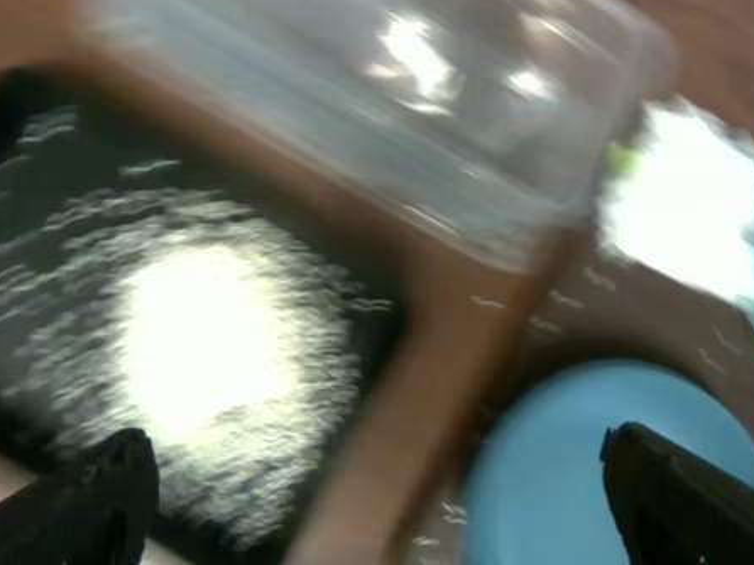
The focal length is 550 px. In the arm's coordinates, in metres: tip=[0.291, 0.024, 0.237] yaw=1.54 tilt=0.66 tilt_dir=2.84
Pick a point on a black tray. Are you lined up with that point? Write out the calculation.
Black tray: pixel (31, 176)
Spot straight below the gripper: (292, 387)
Offset right in the picture ≈ -0.157 m
Offset up in the picture ≈ 0.120 m
Picture right, in the arm's axes = (cos(yaw), sin(yaw)) = (cos(1.54), sin(1.54)) = (0.031, 1.000)
Picture up, in the arm's axes = (-sin(yaw), cos(yaw)) = (-1.000, 0.031)
Move = offset right × picture right + offset up × picture up = -0.157 × (0.031, 1.000) + 0.120 × (-1.000, 0.031) = (-0.125, -0.153) m
Goal = tip + move = (0.291, 0.024) + (-0.125, -0.153) = (0.166, -0.129) m
Distance to move = √((-0.125)² + (-0.153)²) = 0.198 m
Lined up (within 0.02 m)? 0.198 ≥ 0.02, so no
